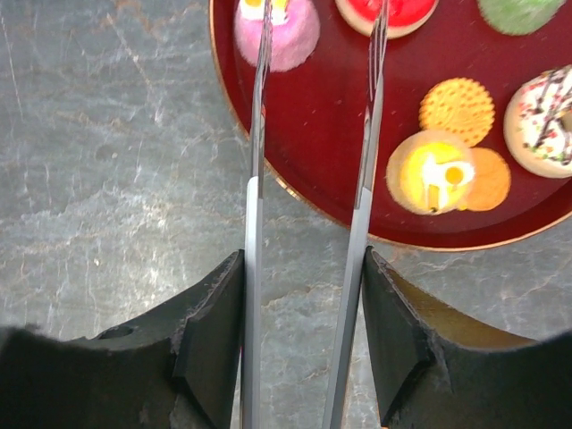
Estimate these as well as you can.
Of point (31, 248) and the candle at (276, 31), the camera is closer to the candle at (276, 31).
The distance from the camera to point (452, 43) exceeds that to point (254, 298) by 12.2 cm.
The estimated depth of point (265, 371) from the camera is 27.0 cm.
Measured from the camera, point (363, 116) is 26.4 cm away.
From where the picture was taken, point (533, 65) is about 25.8 cm away.
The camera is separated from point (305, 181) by 26.2 cm.
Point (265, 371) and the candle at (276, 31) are 22.4 cm apart.
